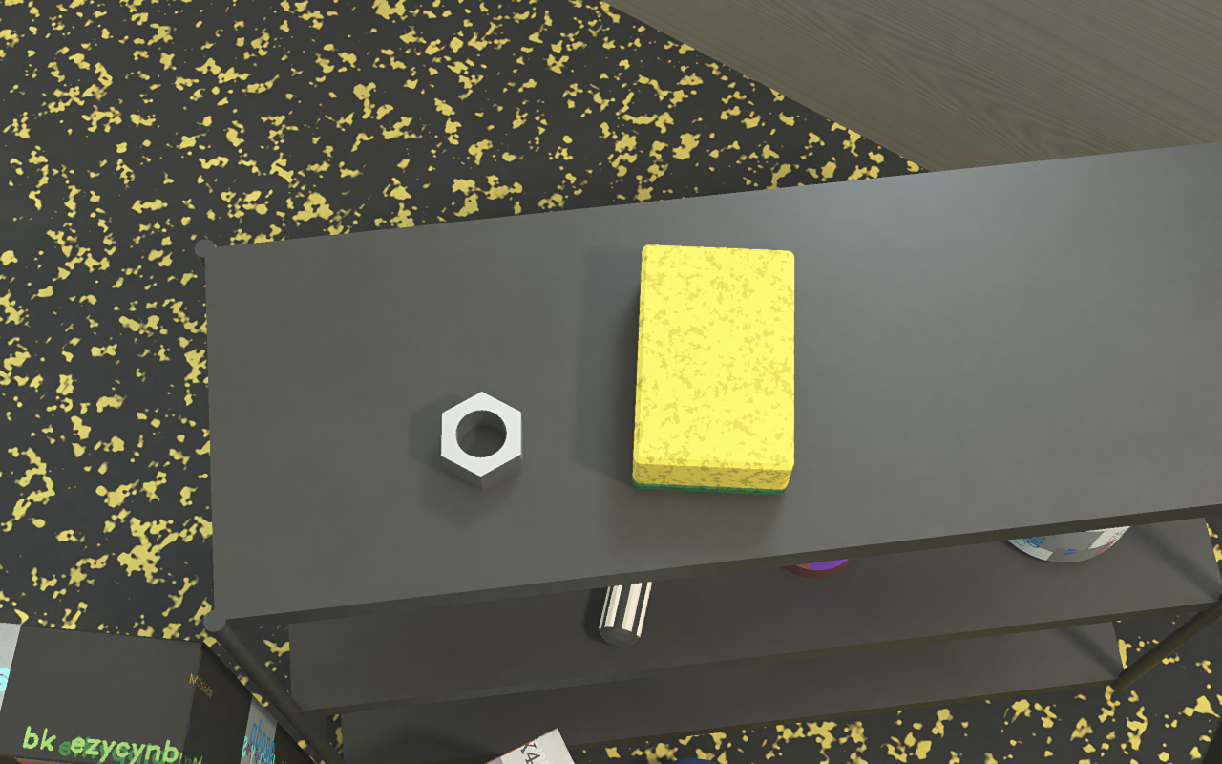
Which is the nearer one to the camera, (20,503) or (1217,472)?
(1217,472)

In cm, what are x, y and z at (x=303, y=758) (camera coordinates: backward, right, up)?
(-92.6, -17.5, -21.4)

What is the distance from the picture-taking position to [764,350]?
662 mm

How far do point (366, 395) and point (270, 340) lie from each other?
1.95 inches

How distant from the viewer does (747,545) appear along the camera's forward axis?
0.664 m

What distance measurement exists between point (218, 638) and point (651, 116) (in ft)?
2.046

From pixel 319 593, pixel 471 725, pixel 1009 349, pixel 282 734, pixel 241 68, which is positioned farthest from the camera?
pixel 241 68

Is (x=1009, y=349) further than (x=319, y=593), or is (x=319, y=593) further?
(x=1009, y=349)

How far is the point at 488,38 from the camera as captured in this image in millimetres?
1201

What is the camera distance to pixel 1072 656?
1.005m

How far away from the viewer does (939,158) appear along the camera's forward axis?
1139mm

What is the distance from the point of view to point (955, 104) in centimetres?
107.9

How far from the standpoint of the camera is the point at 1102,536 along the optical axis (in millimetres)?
800

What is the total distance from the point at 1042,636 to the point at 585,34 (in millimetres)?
538

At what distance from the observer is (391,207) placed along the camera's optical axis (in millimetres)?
1146

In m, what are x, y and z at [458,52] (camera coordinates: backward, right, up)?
(-1.197, -0.112, 0.242)

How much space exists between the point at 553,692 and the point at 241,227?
39.8cm
